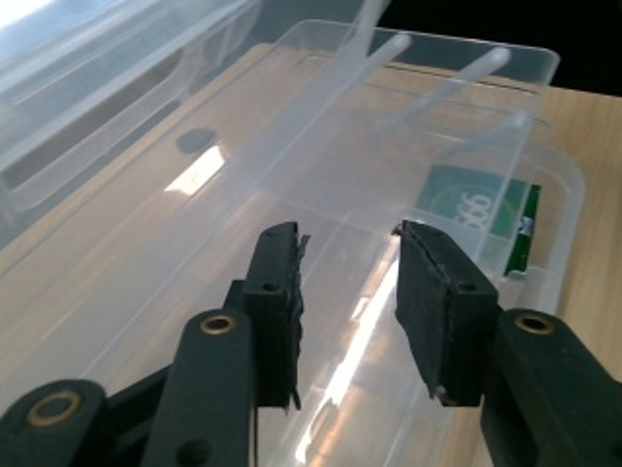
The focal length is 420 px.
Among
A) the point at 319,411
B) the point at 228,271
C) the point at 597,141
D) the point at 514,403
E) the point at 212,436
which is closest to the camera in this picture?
the point at 212,436

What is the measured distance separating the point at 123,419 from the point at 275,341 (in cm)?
2.8

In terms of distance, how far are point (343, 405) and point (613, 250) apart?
250mm

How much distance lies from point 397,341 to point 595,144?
300mm

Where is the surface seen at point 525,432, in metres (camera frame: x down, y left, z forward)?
(0.035, -0.037, 0.073)

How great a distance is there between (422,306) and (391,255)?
0.26 metres

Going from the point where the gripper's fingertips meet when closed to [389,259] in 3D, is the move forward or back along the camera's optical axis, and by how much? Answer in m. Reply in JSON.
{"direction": "forward", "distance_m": 0.239}

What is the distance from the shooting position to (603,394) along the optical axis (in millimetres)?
60

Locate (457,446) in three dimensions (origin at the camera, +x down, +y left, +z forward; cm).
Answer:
(13.1, -9.0, 25.9)

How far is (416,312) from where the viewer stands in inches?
4.28

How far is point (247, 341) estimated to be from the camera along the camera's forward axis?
0.07m

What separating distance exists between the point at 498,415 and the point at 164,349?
0.29m

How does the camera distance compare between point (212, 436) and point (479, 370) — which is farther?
point (479, 370)

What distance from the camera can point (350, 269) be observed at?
0.35 m

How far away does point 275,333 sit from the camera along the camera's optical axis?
0.258ft

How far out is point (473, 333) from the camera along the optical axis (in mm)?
84

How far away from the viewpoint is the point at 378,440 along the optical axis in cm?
26.6

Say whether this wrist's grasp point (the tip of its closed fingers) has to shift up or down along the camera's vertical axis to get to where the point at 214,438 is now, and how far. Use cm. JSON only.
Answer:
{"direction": "down", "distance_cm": 1.8}

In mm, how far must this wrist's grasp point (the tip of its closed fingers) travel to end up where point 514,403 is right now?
53

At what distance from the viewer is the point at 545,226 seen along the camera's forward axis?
1.169ft

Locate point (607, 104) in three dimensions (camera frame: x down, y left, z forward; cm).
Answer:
(-14.1, -32.4, 46.1)

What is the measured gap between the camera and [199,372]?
0.201ft

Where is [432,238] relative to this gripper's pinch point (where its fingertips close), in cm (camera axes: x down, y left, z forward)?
(-0.6, -2.5, 0.1)

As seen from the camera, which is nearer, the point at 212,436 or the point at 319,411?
the point at 212,436

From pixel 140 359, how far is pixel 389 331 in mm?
190

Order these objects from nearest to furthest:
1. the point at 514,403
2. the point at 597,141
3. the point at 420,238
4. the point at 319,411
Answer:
the point at 514,403, the point at 420,238, the point at 319,411, the point at 597,141
